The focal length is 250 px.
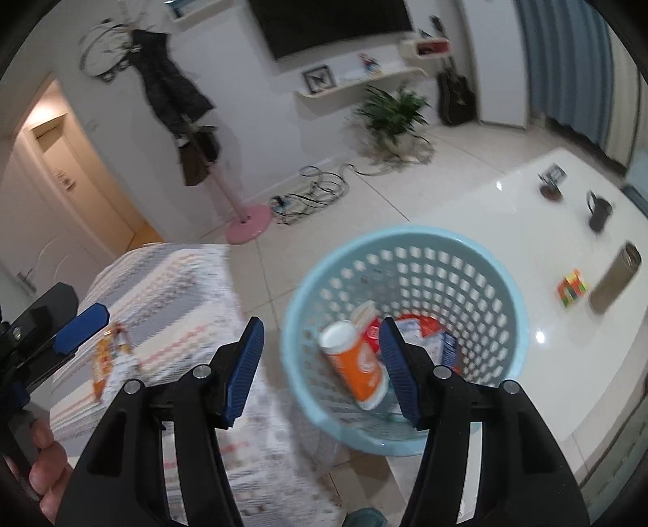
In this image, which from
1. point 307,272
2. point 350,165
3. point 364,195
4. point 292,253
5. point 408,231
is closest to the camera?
point 408,231

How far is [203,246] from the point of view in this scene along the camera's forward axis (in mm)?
328

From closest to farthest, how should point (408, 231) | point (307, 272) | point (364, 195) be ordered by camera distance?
point (408, 231) < point (307, 272) < point (364, 195)

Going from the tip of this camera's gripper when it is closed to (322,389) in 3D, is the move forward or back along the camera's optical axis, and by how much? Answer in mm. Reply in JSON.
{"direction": "forward", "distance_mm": 128}

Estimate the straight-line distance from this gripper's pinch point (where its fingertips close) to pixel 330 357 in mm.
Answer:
184

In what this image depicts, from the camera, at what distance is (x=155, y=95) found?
0.742 m

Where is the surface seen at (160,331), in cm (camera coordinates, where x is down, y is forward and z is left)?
(7.8, 23.6, 18.7)

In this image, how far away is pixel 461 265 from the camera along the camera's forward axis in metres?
0.288

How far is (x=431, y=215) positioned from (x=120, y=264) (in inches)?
30.18

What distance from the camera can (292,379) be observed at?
9.10 inches

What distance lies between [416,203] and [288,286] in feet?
2.664

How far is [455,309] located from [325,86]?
160.3cm

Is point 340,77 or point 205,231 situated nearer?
point 340,77

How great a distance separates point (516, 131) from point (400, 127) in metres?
1.184

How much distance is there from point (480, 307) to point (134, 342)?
17.69 inches

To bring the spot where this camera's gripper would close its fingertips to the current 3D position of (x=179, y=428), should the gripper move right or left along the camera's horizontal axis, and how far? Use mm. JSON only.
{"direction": "left", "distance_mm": 39}

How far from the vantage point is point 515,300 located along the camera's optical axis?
0.200 metres

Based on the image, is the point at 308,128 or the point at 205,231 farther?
the point at 205,231

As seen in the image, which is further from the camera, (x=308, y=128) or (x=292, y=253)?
(x=308, y=128)

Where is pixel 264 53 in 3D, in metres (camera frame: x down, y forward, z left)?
(-1.292, 1.096, 0.361)

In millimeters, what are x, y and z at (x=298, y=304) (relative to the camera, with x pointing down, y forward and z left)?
(49, 293, 30)

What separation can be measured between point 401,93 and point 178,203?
1.770 m

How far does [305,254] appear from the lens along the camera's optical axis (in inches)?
50.42

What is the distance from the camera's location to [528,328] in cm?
17.7

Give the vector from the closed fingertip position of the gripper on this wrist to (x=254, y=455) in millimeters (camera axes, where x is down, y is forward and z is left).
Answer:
(103, 8, 52)

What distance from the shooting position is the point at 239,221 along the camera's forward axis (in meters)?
1.655

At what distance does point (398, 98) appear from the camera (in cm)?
139.6
